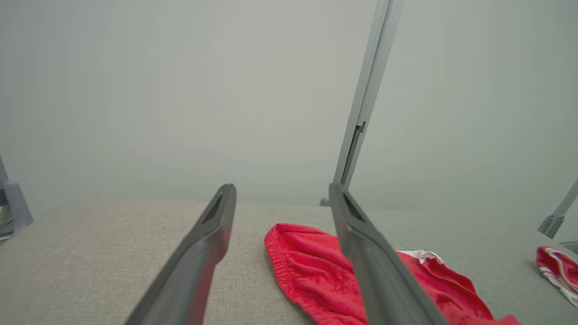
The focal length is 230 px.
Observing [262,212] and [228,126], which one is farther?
[228,126]

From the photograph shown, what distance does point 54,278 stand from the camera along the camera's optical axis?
0.249 meters

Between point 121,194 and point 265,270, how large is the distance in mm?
600

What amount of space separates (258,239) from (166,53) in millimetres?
497

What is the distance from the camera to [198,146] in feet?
2.154

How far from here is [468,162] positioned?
802mm

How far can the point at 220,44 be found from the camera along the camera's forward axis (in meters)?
0.569

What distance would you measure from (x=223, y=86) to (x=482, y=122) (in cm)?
81.4

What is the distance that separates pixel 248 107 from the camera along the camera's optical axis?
2.085ft

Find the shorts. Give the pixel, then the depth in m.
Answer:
[312,273], 0.279 m

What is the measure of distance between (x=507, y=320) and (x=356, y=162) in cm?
55.1

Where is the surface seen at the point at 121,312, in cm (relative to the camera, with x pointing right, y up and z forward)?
(-17.0, -15.3, 22.2)

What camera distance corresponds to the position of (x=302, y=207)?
1.560 feet

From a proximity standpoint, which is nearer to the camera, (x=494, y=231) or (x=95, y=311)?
(x=95, y=311)

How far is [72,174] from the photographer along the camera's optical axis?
63.5cm

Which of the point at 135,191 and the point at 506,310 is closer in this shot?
the point at 506,310

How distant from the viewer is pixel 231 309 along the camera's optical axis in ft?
0.790

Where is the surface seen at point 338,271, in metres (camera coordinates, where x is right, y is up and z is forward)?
(0.060, -0.132, 0.275)
